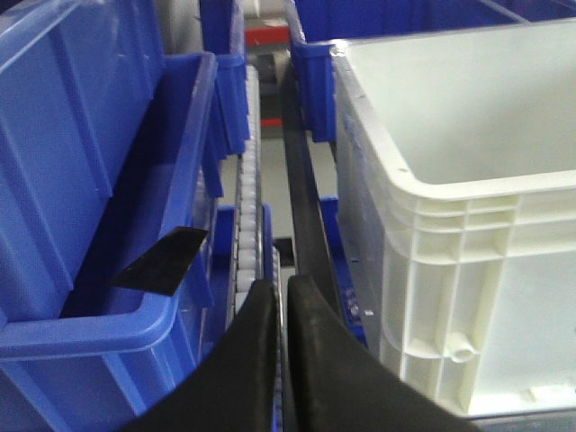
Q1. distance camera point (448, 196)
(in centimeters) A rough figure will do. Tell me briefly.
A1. Close to 23 centimeters.

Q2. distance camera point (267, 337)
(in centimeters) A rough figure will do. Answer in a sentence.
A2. I'd say 9 centimeters.

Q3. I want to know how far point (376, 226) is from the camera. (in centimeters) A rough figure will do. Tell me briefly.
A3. Somewhere near 35 centimeters.

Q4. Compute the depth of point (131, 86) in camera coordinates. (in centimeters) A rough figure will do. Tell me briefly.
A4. Close to 47 centimeters.

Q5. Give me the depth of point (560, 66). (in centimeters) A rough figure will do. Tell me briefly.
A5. Close to 48 centimeters.

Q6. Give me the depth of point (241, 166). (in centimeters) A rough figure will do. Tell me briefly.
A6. Estimated at 71 centimeters.

